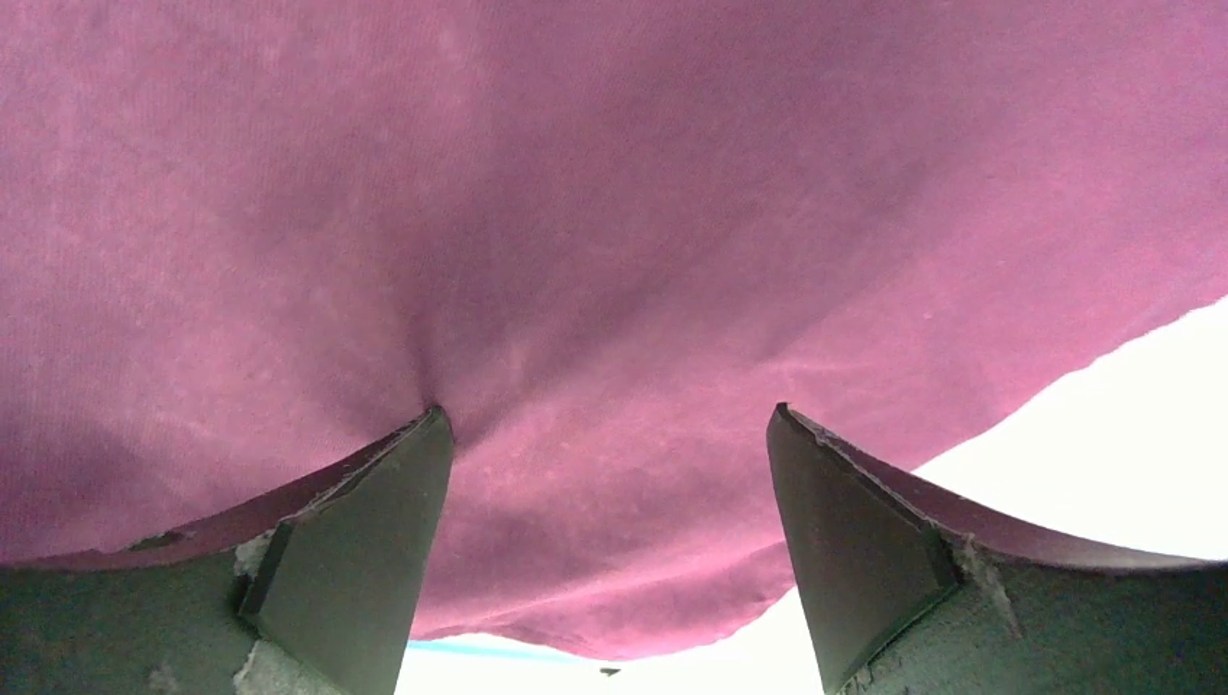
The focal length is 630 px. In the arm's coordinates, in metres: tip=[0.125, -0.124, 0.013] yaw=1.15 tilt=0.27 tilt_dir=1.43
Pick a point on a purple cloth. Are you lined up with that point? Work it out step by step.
Purple cloth: pixel (603, 223)
Spot straight below the gripper: (594, 389)
Error right in the picture ≈ 0.003 m
Error up in the picture ≈ 0.049 m
Picture right, in the arm's axes = (cos(yaw), sin(yaw)) = (cos(1.15), sin(1.15)) = (0.408, 0.913)
Picture up, in the arm's axes = (-sin(yaw), cos(yaw)) = (-0.913, 0.408)
Move = error right × picture right + error up × picture up = 0.003 × (0.408, 0.913) + 0.049 × (-0.913, 0.408) = (-0.044, 0.023) m
New position = tip + move = (0.125, -0.124) + (-0.044, 0.023) = (0.081, -0.101) m
Length of the move = √((-0.044)² + 0.023²) = 0.050 m
Lined up (within 0.02 m)? 0.050 ≥ 0.02, so no
